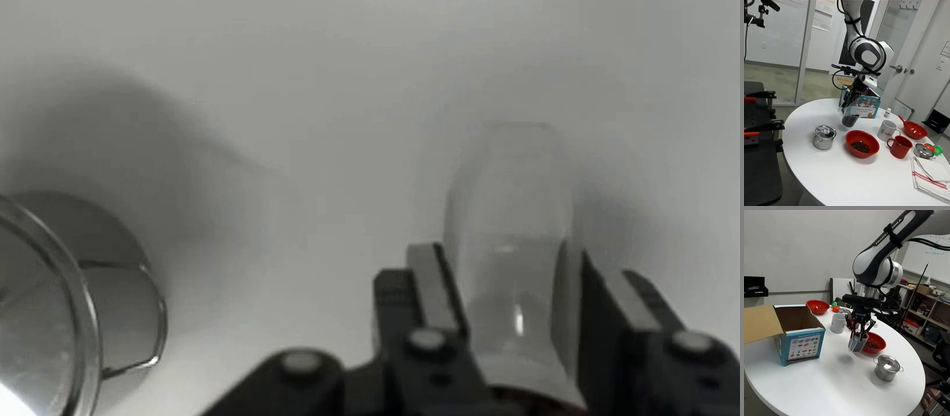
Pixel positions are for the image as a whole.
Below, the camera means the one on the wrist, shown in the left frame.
- the spot at (364, 114) distance from lens (centimetres): 30.3
- true distance the spot at (46, 352) to the spot at (609, 4) (centimetres): 21.2
- distance the spot at (8, 223) to the spot at (353, 211) (centimetres): 11.6
- the spot at (664, 76) z-depth (centimetres): 29.0
- the spot at (46, 352) depth value (centimetres): 25.1
- camera-to-spot at (449, 171) distance (centimetres): 30.2
